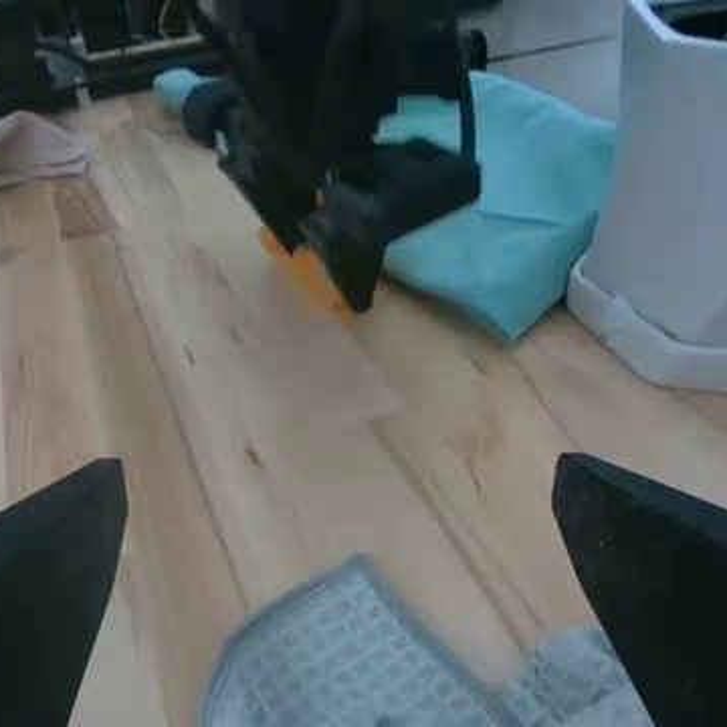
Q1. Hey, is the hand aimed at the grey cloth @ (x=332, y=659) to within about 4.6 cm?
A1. No.

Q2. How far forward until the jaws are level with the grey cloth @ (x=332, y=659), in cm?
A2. About 5.9 cm.

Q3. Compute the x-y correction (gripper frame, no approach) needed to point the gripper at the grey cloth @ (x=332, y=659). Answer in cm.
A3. 0.6 cm right, then 9.8 cm down.

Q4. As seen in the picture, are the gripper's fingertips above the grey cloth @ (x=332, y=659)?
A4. Yes.

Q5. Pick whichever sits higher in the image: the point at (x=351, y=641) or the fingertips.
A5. The fingertips.

